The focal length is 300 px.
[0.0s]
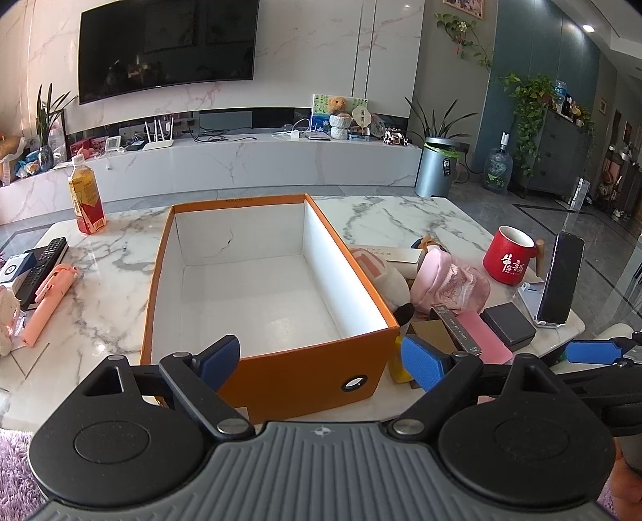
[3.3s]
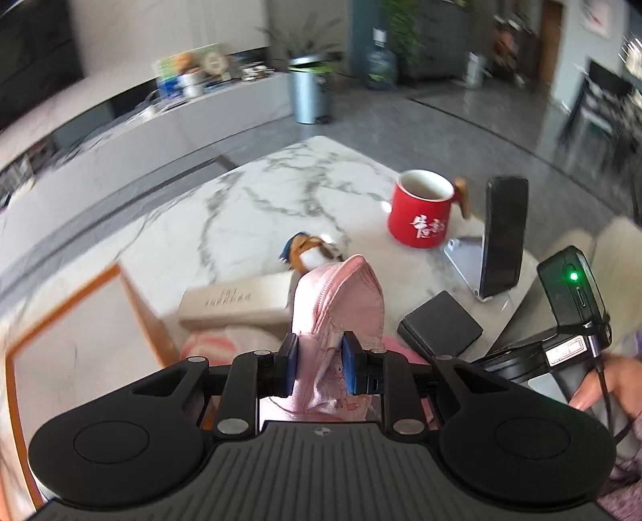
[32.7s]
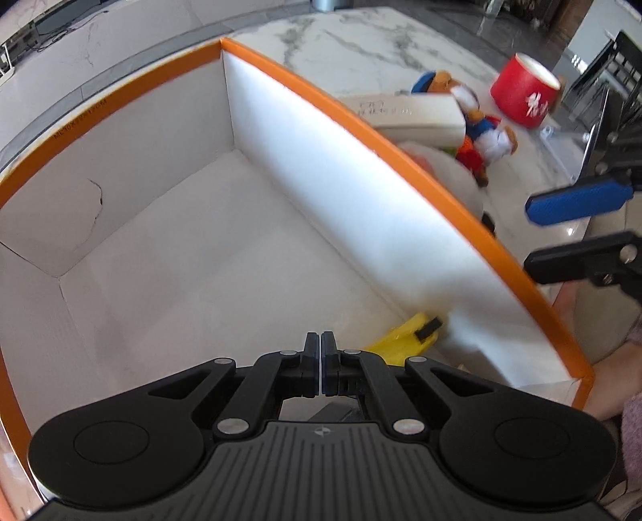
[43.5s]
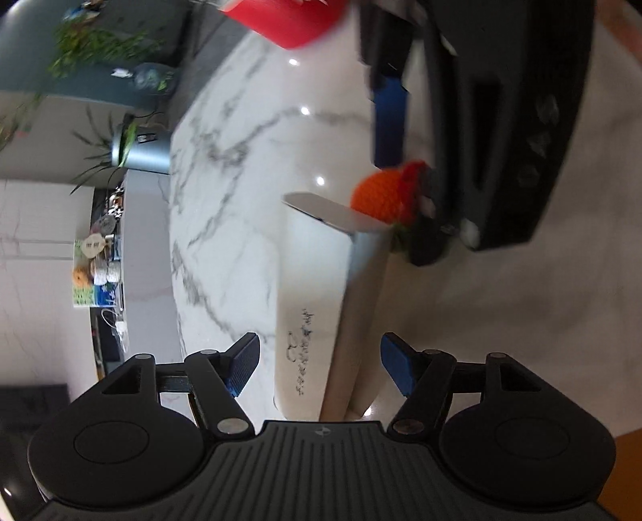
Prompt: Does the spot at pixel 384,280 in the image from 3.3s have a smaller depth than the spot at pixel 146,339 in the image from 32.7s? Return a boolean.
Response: false

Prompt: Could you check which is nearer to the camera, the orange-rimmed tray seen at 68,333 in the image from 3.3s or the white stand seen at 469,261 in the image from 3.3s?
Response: orange-rimmed tray

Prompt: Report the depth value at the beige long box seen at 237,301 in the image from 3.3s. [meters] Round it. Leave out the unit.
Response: 0.3

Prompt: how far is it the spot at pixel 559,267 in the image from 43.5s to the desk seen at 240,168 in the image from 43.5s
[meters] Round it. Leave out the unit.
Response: 0.3

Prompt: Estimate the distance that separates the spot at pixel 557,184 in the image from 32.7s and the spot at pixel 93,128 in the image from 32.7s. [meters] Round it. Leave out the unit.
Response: 0.5

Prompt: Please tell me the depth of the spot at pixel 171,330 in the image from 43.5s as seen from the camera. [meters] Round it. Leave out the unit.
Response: 1.5

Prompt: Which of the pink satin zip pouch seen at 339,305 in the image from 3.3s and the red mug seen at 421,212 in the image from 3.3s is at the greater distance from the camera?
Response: red mug

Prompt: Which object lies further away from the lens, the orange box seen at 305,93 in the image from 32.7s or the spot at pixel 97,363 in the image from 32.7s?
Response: spot at pixel 97,363 in the image from 32.7s

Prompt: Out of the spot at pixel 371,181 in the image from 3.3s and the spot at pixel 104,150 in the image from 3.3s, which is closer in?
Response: spot at pixel 371,181 in the image from 3.3s

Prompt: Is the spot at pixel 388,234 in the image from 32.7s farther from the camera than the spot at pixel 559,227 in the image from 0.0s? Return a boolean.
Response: false

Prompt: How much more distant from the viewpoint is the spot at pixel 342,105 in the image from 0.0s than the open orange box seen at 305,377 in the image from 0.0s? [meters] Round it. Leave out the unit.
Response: 1.6

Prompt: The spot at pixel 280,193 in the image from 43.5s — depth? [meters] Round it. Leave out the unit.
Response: 0.2

